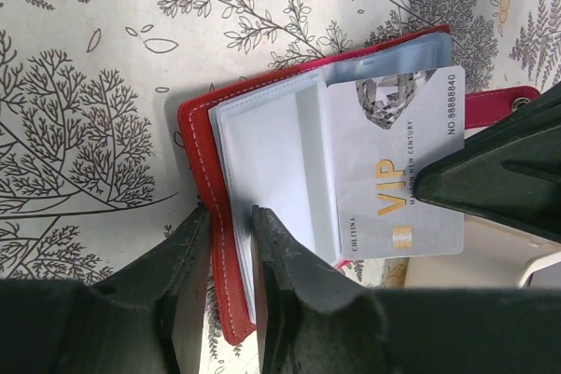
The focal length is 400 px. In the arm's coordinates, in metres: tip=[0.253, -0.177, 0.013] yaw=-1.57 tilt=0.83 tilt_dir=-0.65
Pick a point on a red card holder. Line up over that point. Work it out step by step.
Red card holder: pixel (493, 102)
Going straight down, the gripper lands at: (232, 217)
Error right in the image ≈ 0.159 m
Error up in the image ≈ 0.037 m
Image right, in the arm's axes = (cos(yaw), sin(yaw)) = (cos(-1.57), sin(-1.57)) = (0.001, -1.000)
Image up, in the arm's axes = (-sin(yaw), cos(yaw)) = (1.000, 0.001)
Move = error right * image right + error up * image up = 0.159 * (0.001, -1.000) + 0.037 * (1.000, 0.001) = (0.037, -0.159) m
Target = tip + move = (0.253, -0.177) + (0.037, -0.159) = (0.290, -0.336) m
Distance to move = sqrt(0.037^2 + (-0.159)^2) = 0.163 m
Already lined up (within 0.02 m)? 0.163 >= 0.02, so no
